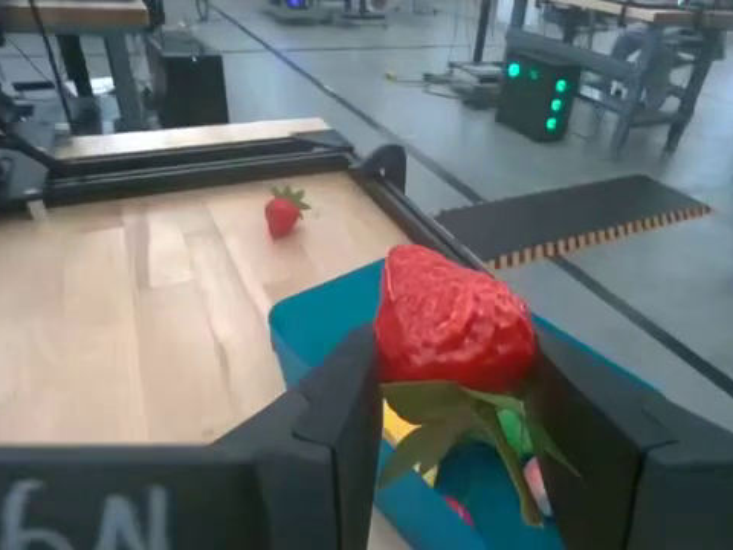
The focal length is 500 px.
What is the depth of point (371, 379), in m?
0.083
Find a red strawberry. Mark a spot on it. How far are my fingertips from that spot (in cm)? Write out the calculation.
Where the fingertips would meet: at (444, 357), depth ≈ 10.9 cm
Red strawberry: at (283, 208), depth ≈ 45.8 cm
Forward = object depth - fingertip depth = 45.8 - 10.9 = 34.9 cm
Right of the fingertips ≈ -11.4 cm
Down from the fingertips ≈ -7.7 cm
Distance = √(forward² + right² + down²) = √(34.9² + (-11.4)² + (-7.7)²) = 37.5 cm
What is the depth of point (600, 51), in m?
3.474
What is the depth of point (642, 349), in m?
1.665
